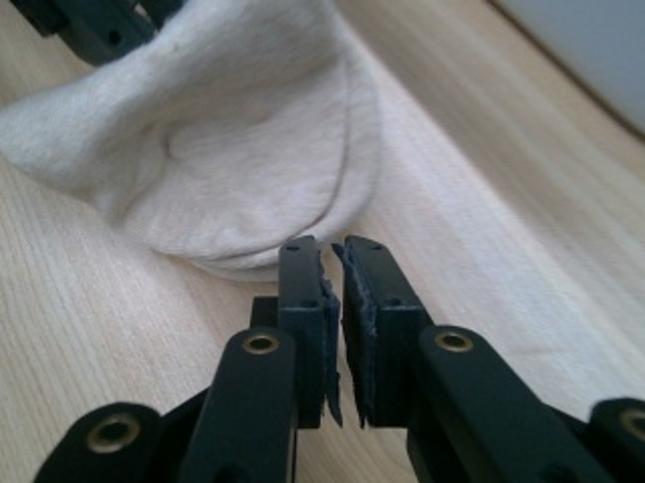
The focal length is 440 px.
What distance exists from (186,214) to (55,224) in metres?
0.065

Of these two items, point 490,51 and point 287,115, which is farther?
point 490,51

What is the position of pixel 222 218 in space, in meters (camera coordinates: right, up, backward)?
(-0.022, 0.005, -0.096)

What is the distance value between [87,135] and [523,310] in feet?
0.392

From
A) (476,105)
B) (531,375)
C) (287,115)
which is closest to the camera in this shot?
(287,115)

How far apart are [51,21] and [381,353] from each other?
9.6 cm

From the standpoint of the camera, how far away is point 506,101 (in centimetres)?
14.6

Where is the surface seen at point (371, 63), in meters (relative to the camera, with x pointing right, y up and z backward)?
(0.017, 0.061, -0.151)

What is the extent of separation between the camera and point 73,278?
12.8cm

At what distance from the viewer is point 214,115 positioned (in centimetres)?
9.5

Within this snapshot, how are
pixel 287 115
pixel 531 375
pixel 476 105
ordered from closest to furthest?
pixel 287 115 → pixel 531 375 → pixel 476 105

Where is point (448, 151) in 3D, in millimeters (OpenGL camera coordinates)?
(39, 28, -141)

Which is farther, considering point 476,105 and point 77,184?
point 476,105

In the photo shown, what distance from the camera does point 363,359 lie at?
2.60 inches

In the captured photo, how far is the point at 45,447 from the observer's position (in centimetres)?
11.3

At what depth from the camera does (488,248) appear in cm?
13.1

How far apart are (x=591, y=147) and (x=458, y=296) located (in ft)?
0.212

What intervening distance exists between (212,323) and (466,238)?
0.078 m

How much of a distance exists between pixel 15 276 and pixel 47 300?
0.55 inches

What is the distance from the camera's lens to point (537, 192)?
0.136 metres

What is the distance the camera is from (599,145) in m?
0.141

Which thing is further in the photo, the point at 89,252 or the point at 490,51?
the point at 490,51

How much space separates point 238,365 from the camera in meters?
0.054
